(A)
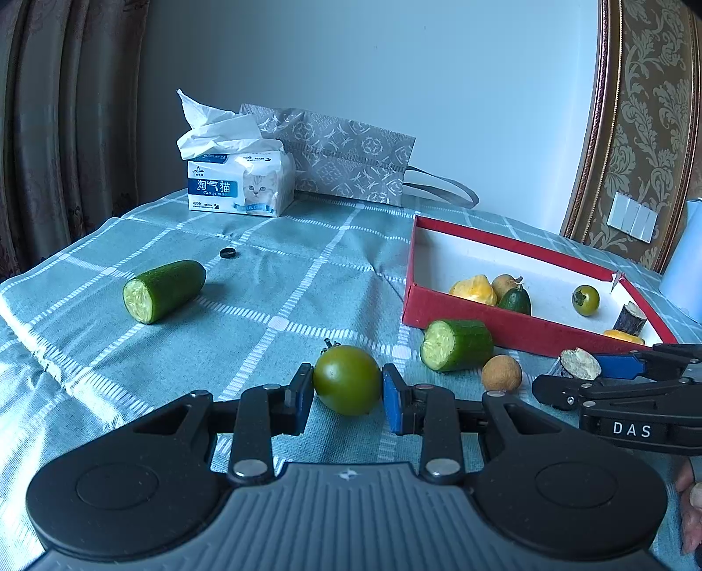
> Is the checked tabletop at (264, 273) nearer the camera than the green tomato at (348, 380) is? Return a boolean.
False
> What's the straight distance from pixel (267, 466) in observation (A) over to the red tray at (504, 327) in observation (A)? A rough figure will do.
21 cm.
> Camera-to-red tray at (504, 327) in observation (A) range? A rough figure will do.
22 cm.
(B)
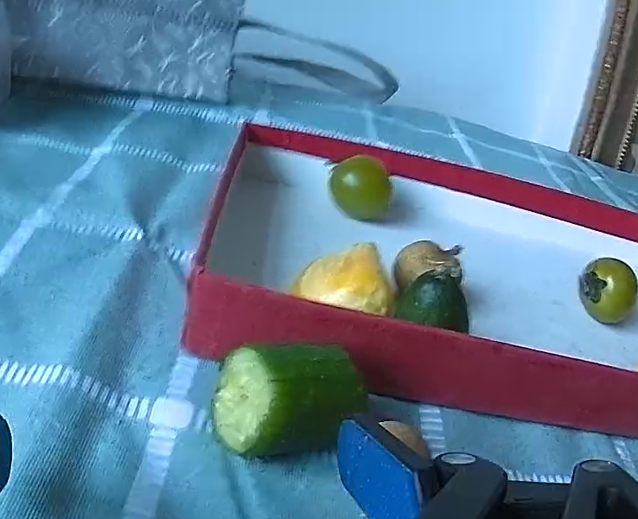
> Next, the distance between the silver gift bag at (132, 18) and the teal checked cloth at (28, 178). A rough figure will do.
21 cm.
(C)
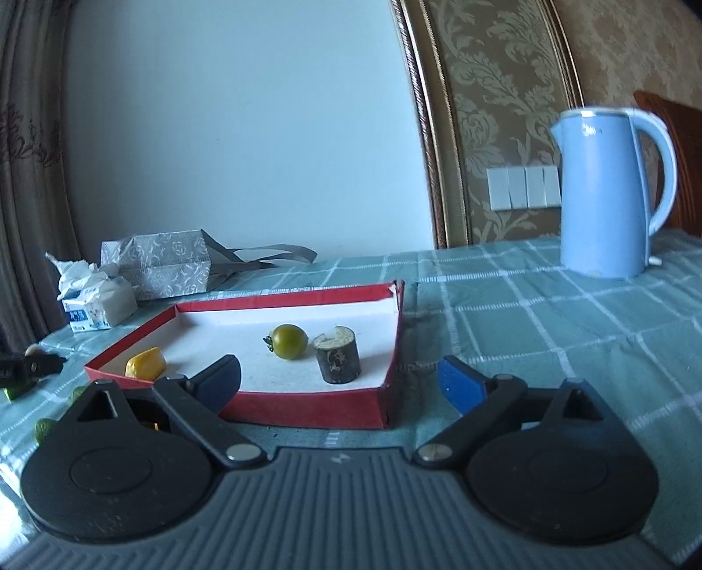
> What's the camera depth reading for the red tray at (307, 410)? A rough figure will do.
20 cm.
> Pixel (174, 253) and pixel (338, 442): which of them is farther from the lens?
Pixel (174, 253).
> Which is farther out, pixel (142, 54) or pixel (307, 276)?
Pixel (142, 54).
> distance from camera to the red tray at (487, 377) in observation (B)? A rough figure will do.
23 cm.
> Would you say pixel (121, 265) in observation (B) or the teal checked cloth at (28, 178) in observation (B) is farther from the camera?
The teal checked cloth at (28, 178) in observation (B).
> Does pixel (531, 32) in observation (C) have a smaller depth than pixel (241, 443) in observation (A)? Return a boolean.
False
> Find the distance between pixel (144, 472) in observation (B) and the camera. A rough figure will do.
18 cm.
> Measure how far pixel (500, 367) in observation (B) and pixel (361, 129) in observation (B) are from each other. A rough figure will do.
34 cm.
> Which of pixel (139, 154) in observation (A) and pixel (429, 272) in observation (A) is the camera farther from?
Pixel (139, 154) in observation (A).
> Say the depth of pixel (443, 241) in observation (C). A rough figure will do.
66 cm.
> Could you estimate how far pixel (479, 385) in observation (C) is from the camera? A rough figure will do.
9 cm.
